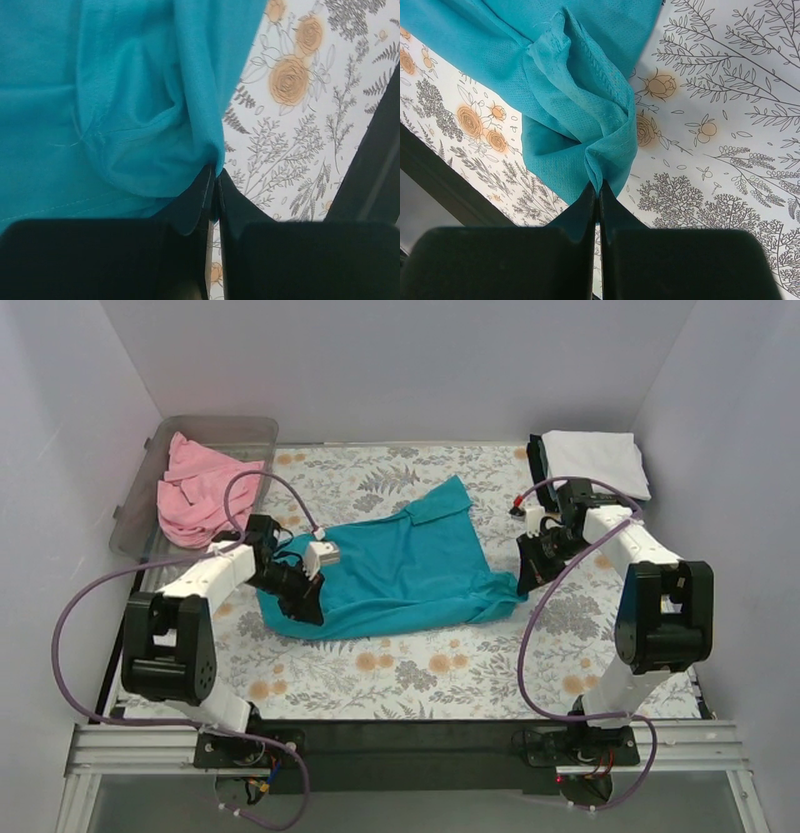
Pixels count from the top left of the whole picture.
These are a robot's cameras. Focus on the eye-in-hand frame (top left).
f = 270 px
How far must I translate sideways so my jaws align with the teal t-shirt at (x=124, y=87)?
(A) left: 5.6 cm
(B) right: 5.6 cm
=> (A)
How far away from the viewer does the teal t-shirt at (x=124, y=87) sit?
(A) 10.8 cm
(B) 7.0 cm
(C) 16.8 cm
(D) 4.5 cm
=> (C)
